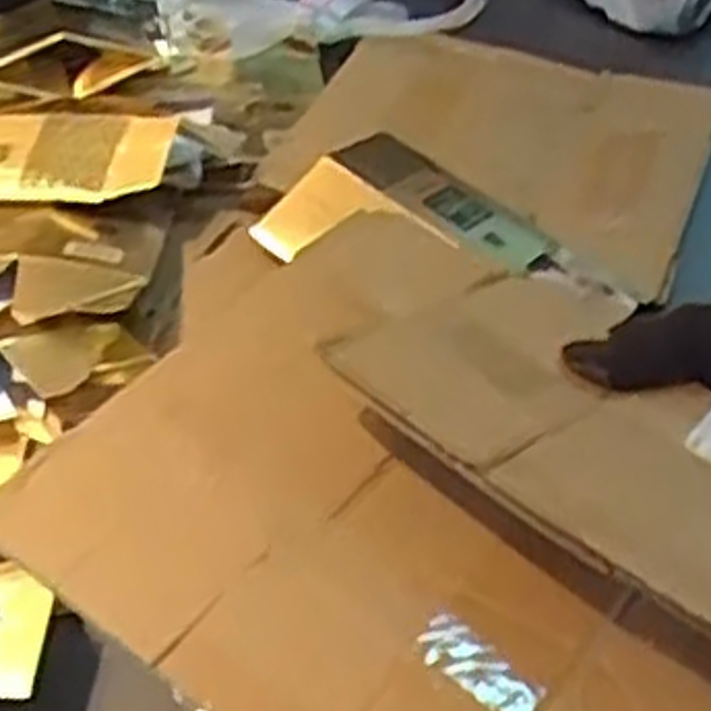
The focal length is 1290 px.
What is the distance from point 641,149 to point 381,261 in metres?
0.46

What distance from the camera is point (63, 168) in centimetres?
86.9

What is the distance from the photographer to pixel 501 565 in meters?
0.46

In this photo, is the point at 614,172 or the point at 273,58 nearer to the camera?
the point at 614,172

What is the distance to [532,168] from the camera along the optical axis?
0.93 meters

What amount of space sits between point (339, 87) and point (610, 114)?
0.21 m

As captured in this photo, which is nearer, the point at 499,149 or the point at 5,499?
the point at 5,499

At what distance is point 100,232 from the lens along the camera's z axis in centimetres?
82.7

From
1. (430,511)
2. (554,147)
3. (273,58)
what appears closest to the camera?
(430,511)

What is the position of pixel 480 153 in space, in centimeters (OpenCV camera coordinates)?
(9.2, -14.8, 93.9)

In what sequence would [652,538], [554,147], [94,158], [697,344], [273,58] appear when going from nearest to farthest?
[652,538], [697,344], [94,158], [554,147], [273,58]

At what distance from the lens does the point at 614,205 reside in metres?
0.91

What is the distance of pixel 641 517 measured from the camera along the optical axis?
0.44 meters

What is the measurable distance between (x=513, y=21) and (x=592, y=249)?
33.9 centimetres

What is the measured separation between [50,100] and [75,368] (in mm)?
328

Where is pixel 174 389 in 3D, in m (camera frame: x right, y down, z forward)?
(-0.072, 0.013, 0.517)

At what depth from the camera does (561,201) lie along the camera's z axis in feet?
2.97

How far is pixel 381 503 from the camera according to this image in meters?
0.48

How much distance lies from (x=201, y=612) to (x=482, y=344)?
0.517 ft

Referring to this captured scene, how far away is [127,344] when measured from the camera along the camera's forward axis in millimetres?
741

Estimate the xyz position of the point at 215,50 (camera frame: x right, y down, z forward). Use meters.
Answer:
(-0.118, -0.256, 1.071)

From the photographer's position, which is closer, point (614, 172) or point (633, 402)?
point (633, 402)

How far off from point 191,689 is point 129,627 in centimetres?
3.0
